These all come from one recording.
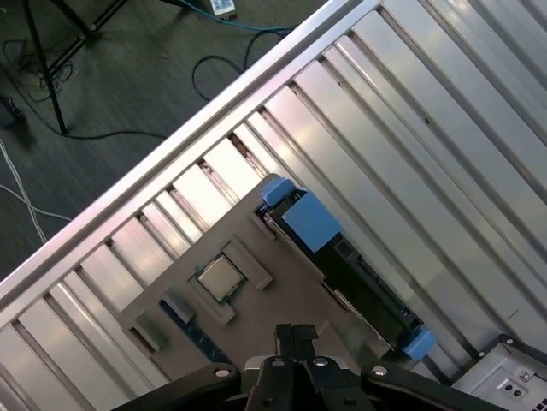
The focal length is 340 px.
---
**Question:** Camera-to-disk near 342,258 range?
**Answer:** The depth is 7.1 inches.

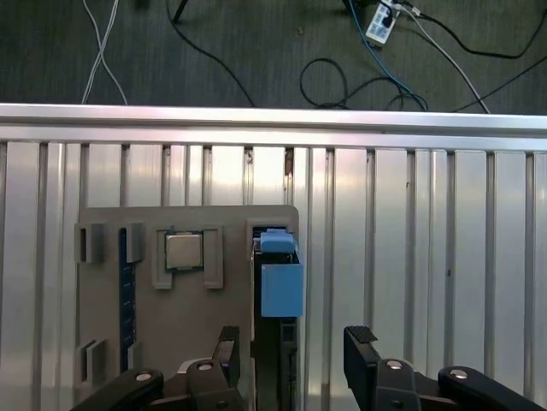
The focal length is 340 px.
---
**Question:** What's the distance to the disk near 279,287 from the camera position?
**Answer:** 6.7 inches or so.

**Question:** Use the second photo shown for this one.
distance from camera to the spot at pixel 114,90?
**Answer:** Somewhere near 46.5 inches.

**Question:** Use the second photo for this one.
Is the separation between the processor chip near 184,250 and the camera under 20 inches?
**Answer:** yes

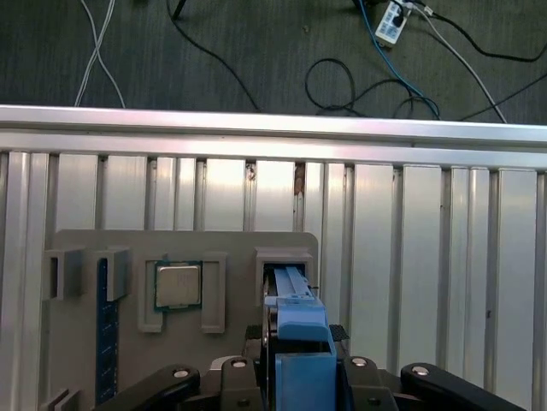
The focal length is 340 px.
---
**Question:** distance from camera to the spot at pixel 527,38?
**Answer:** 45.3 inches from the camera.

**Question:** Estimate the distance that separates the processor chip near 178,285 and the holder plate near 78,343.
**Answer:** It comes to 3.7 inches.

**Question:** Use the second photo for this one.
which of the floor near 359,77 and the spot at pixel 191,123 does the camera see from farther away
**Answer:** The floor near 359,77 is the farther one.

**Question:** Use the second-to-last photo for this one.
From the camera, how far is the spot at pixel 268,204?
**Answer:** Around 13.0 inches.

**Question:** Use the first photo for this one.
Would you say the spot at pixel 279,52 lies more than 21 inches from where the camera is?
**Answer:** no

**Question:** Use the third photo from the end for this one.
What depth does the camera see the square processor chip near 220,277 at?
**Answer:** Close to 12.4 inches.

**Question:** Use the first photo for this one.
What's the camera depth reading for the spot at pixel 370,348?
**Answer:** I'd estimate 12.8 inches.

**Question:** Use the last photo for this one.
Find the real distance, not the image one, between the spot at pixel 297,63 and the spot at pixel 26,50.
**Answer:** It comes to 36.1 inches.

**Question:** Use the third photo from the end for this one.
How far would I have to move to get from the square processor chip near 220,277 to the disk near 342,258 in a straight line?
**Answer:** ~6.4 inches

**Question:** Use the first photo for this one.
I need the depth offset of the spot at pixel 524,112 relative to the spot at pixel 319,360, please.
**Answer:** The gap is 8.8 inches.

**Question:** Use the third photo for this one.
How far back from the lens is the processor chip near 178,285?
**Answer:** Somewhere near 10.0 inches.

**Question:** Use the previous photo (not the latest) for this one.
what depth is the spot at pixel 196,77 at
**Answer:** 46.5 inches, roughly.

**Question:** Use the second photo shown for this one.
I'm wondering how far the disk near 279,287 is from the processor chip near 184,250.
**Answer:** Roughly 6.5 inches.

